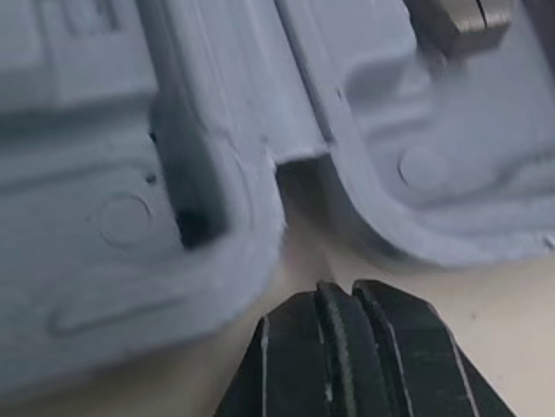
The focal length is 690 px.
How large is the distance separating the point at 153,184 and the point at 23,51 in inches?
0.93

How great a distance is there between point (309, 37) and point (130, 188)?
0.107 feet

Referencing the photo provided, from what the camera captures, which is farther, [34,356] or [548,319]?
[548,319]

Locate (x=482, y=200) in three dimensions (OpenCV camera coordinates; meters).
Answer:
(0.030, -0.001, 0.099)

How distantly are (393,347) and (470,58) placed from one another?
58mm

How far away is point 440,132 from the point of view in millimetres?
108

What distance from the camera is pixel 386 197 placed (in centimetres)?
9.0

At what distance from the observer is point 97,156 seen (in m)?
0.10

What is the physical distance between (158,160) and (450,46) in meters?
0.05

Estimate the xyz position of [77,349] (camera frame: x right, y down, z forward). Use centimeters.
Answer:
(-2.2, 1.6, 7.6)

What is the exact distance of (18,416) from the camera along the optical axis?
9.2 centimetres

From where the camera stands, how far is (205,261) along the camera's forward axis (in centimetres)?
8.1

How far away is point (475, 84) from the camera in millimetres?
111

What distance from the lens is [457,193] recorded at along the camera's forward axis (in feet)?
0.34

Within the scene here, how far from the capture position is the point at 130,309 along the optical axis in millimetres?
78

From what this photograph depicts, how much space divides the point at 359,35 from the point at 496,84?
0.091 ft

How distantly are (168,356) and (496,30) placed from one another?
69 millimetres

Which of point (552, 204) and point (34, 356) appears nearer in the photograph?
point (34, 356)

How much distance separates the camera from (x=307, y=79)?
0.313 ft

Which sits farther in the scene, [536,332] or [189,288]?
[536,332]

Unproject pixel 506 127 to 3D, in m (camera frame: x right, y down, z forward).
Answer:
(0.037, -0.013, 0.111)
